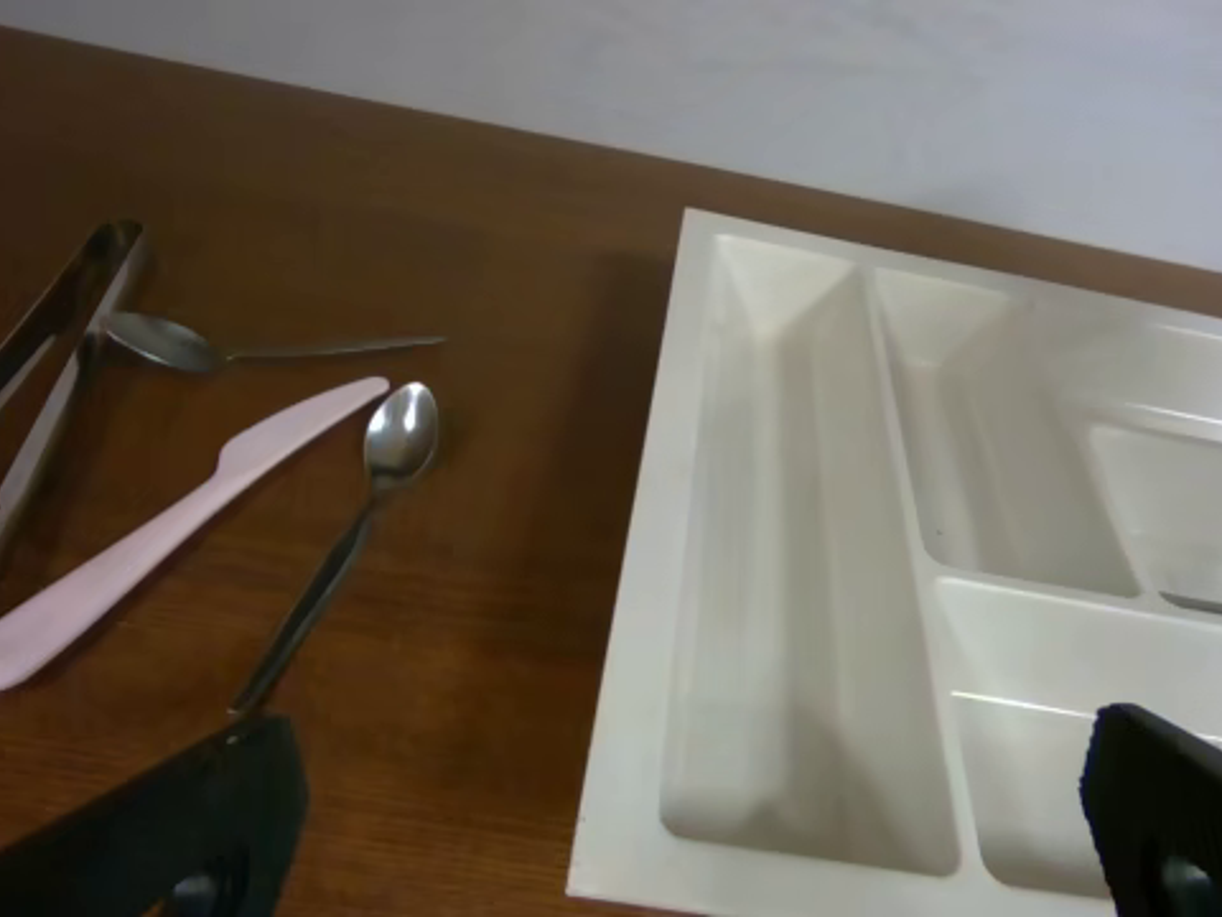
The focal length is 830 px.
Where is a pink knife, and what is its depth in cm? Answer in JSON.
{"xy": [39, 627], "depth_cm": 23.4}
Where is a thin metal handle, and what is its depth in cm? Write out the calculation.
Pixel: (304, 615)
Opposite edges: (237, 714), (371, 516)
Span in pixels = √((371 - 237)² + (714 - 516)²) = 239 px
Real span ≈ 8.0 cm
Depth = focal length · real span / span in pixels = 830 · 8.0 / 239 = 27.8 cm
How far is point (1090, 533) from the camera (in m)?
0.303
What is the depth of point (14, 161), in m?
0.423
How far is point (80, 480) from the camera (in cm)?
28.4
